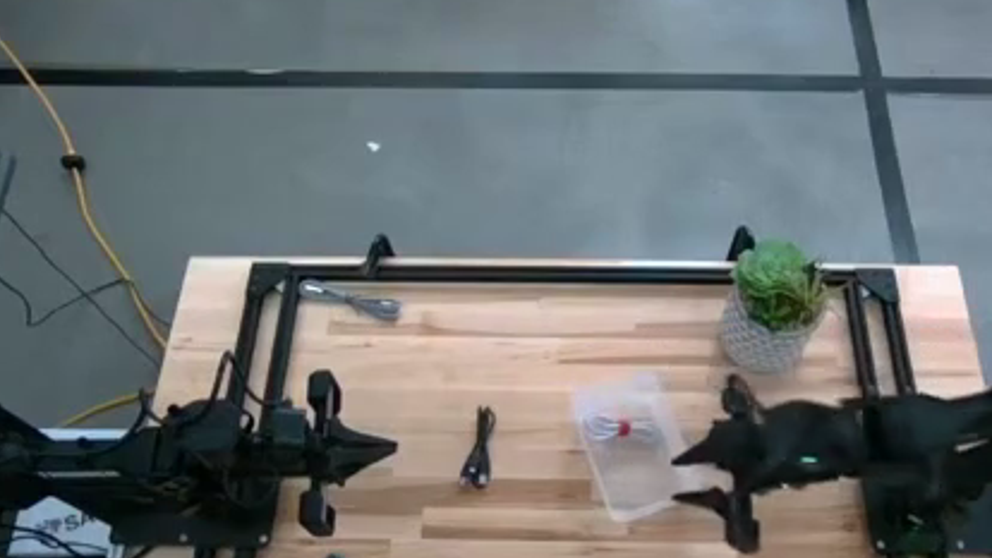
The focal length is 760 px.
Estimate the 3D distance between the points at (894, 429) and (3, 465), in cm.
95.0
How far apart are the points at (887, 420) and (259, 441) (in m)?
0.666
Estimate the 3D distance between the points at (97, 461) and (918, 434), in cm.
87.1
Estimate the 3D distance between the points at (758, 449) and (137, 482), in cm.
67.6
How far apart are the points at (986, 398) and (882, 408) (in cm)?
9.2
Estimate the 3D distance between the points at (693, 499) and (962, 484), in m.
0.315
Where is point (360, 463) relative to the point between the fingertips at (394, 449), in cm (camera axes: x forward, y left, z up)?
-0.4, 3.8, -1.6
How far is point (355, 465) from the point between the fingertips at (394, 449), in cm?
4.9
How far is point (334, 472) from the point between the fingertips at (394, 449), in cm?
7.3
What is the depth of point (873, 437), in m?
0.755
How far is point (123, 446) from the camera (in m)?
0.859
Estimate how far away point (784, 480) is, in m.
0.801
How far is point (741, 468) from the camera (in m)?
0.765
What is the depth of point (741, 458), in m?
0.769
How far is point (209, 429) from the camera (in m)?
0.782
